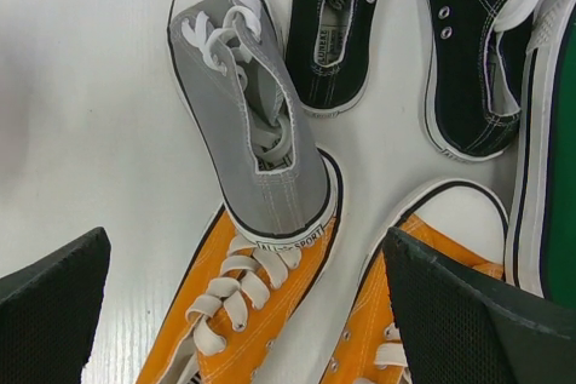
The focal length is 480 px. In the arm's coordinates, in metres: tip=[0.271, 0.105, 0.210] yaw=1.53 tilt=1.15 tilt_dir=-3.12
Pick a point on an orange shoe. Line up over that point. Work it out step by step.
Orange shoe: at (242, 290)
Going straight down, the gripper lands at: (274, 274)
Gap right in the image ≈ -0.019 m
Gap up in the image ≈ -0.009 m
Image right, in the arm's axes = (cos(yaw), sin(yaw)) = (cos(1.53), sin(1.53)) = (0.041, 0.999)
Image up, in the arm's axes = (-sin(yaw), cos(yaw)) = (-0.999, 0.041)
Move = gap right × image right + gap up × image up = -0.019 × (0.041, 0.999) + (-0.009) × (-0.999, 0.041) = (0.008, -0.019) m
Target = tip + move = (0.271, 0.105) + (0.008, -0.019) = (0.279, 0.086) m
Length of the move = √(0.008² + (-0.019)²) = 0.021 m
Already lined up (within 0.02 m)? 0.021 ≥ 0.02, so no
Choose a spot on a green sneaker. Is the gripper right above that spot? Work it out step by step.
Green sneaker: at (572, 247)
Going straight down, the gripper lands at: (274, 274)
Gap right in the image ≈ 0.170 m
Gap up in the image ≈ 0.012 m
Image right, in the arm's axes = (cos(yaw), sin(yaw)) = (cos(1.53), sin(1.53)) = (0.041, 0.999)
Image up, in the arm's axes = (-sin(yaw), cos(yaw)) = (-0.999, 0.041)
Move = gap right × image right + gap up × image up = 0.170 × (0.041, 0.999) + 0.012 × (-0.999, 0.041) = (-0.005, 0.170) m
Target = tip + move = (0.271, 0.105) + (-0.005, 0.170) = (0.266, 0.275) m
Length of the move = √((-0.005)² + 0.170²) = 0.170 m
Lined up (within 0.02 m)? 0.170 ≥ 0.02, so no
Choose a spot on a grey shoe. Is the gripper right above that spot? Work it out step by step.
Grey shoe: at (277, 181)
Going straight down, the gripper lands at: (274, 274)
Gap right in the image ≈ 0.007 m
Gap up in the image ≈ 0.038 m
Image right, in the arm's axes = (cos(yaw), sin(yaw)) = (cos(1.53), sin(1.53)) = (0.041, 0.999)
Image up, in the arm's axes = (-sin(yaw), cos(yaw)) = (-0.999, 0.041)
Move = gap right × image right + gap up × image up = 0.007 × (0.041, 0.999) + 0.038 × (-0.999, 0.041) = (-0.038, 0.009) m
Target = tip + move = (0.271, 0.105) + (-0.038, 0.009) = (0.233, 0.114) m
Length of the move = √((-0.038)² + 0.009²) = 0.039 m
Lined up (within 0.02 m)? 0.039 ≥ 0.02, so no
